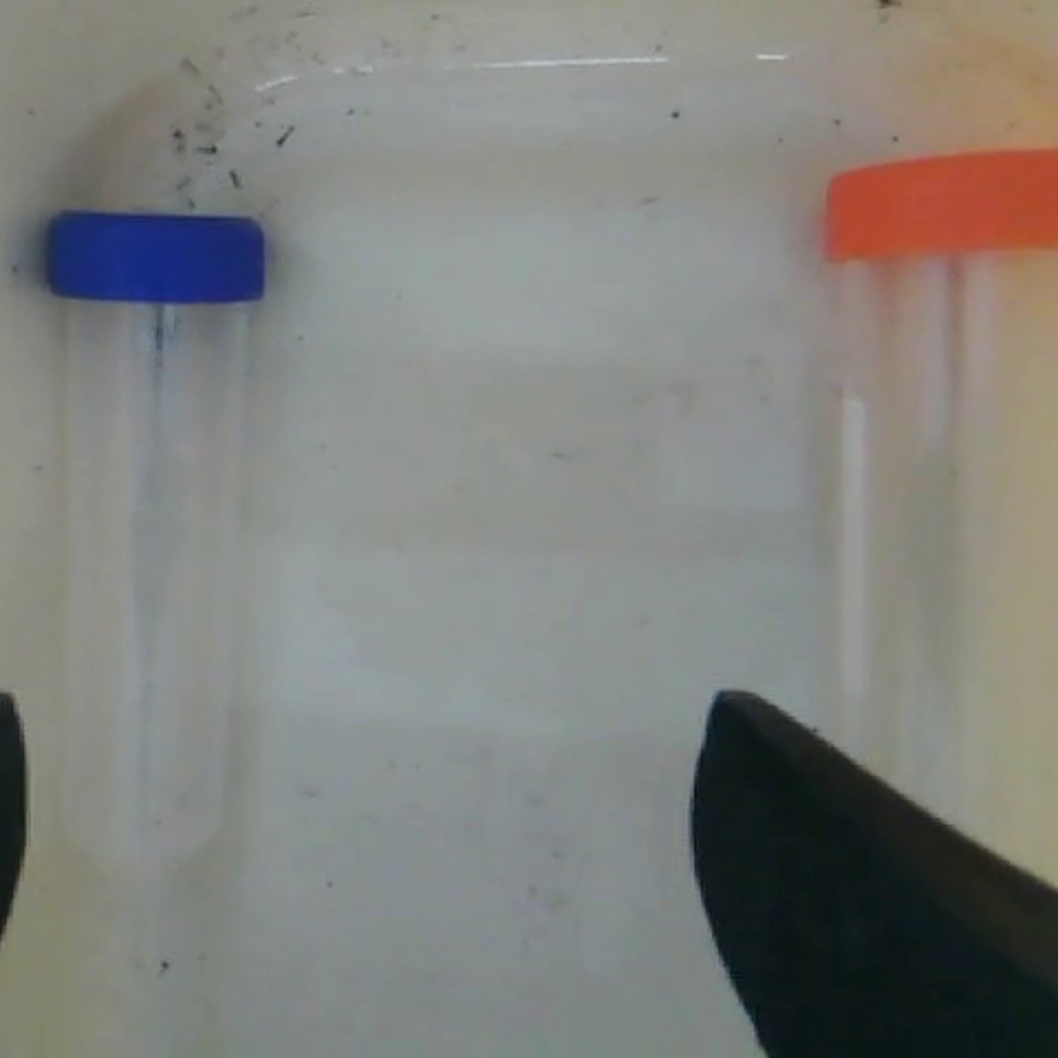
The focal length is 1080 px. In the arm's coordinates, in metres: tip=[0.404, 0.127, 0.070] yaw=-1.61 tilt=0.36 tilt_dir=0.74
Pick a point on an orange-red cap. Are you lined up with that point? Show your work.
Orange-red cap: at (997, 199)
Where the gripper would land: (470, 620)
Gap right in the picture ~ 0.075 m
Gap up in the picture ~ 0.069 m
Picture right, in the arm's axes = (cos(yaw), sin(yaw)) = (cos(-1.61), sin(-1.61)) = (-0.039, -0.999)
Picture up, in the arm's axes = (-sin(yaw), cos(yaw)) = (0.999, -0.039)
Move = gap right * picture right + gap up * picture up = 0.075 * (-0.039, -0.999) + 0.069 * (0.999, -0.039) = (0.066, -0.078) m
Target = tip + move = (0.404, 0.127) + (0.066, -0.078) = (0.470, 0.049) m
Length of the move = sqrt(0.066**2 + (-0.078)**2) = 0.102 m
Lined up (within 0.02 m)? 0.102 >= 0.02, so no
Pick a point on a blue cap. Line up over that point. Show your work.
Blue cap: at (159, 258)
Where the gripper would land: (470, 620)
Gap right in the picture ~ -0.046 m
Gap up in the picture ~ 0.061 m
Picture right, in the arm's axes = (cos(yaw), sin(yaw)) = (cos(-1.61), sin(-1.61)) = (-0.039, -0.999)
Picture up, in the arm's axes = (-sin(yaw), cos(yaw)) = (0.999, -0.039)
Move = gap right * picture right + gap up * picture up = -0.046 * (-0.039, -0.999) + 0.061 * (0.999, -0.039) = (0.063, 0.044) m
Target = tip + move = (0.404, 0.127) + (0.063, 0.044) = (0.467, 0.171) m
Length of the move = sqrt(0.063**2 + 0.044**2) = 0.077 m
Already lined up (within 0.02 m)? 0.077 >= 0.02, so no
